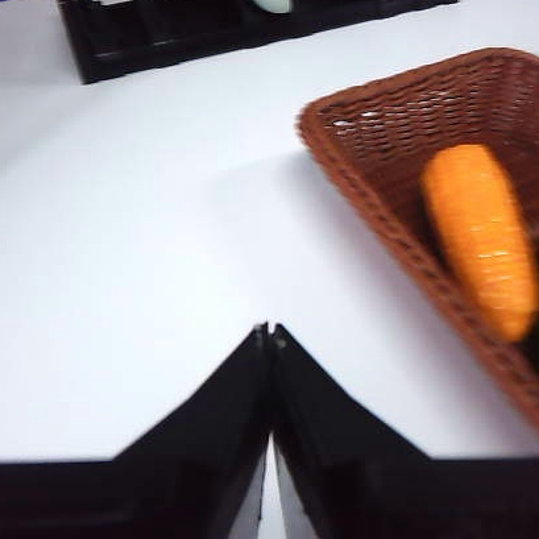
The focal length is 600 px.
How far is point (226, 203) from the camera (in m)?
0.44
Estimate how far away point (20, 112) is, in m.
0.54
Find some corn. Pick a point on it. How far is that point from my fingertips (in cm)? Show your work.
Where the fingertips would meet: pixel (269, 344), depth: about 13.3 cm
Corn: pixel (468, 190), depth: about 35.0 cm
Ahead = object depth - fingertip depth = 35.0 - 13.3 = 21.7 cm
Right of the fingertips: about 11.6 cm
Down from the fingertips: about -4.6 cm
Straight-line distance = sqrt(ahead^2 + right^2 + down^2) = sqrt(21.7^2 + 11.6^2 + (-4.6)^2) = 25.0 cm
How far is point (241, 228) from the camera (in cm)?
42.3
